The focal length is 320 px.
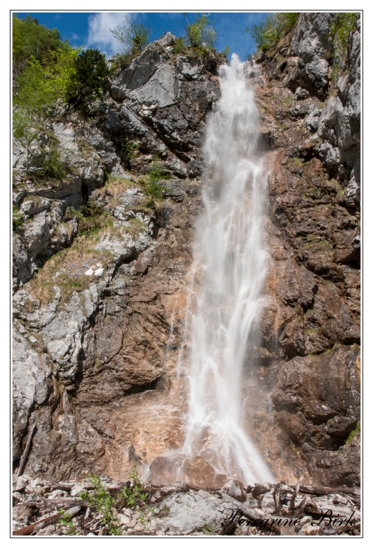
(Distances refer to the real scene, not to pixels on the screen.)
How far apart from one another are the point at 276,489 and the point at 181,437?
9.65 feet

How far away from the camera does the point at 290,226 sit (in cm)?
1180

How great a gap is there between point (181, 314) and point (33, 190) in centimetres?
714

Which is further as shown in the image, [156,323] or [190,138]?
[190,138]

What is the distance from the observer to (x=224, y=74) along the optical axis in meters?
19.3

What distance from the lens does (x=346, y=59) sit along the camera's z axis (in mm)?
10109

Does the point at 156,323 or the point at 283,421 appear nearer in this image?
the point at 283,421

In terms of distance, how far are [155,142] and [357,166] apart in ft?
34.5

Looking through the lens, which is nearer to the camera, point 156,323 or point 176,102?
point 156,323

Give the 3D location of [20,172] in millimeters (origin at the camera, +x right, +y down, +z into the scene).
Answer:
(-6251, -3831, 12008)

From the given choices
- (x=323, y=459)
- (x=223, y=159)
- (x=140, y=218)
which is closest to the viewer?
(x=323, y=459)

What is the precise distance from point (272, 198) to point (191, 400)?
332 inches

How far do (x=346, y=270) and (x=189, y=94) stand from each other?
13195 mm

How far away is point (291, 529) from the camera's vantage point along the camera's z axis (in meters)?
5.67

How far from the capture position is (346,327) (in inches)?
350

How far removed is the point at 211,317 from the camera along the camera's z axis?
11461 millimetres

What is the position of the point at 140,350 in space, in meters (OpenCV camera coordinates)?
(-1.54, 2.54, 10.58)

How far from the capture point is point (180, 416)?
9398 millimetres

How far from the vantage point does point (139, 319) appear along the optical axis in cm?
1112

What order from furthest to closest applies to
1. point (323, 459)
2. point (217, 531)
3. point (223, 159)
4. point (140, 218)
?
point (223, 159) → point (140, 218) → point (323, 459) → point (217, 531)

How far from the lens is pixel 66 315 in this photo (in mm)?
10227

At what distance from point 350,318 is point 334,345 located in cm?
90

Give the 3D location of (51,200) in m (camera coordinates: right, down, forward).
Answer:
(-5.24, -2.87, 12.38)
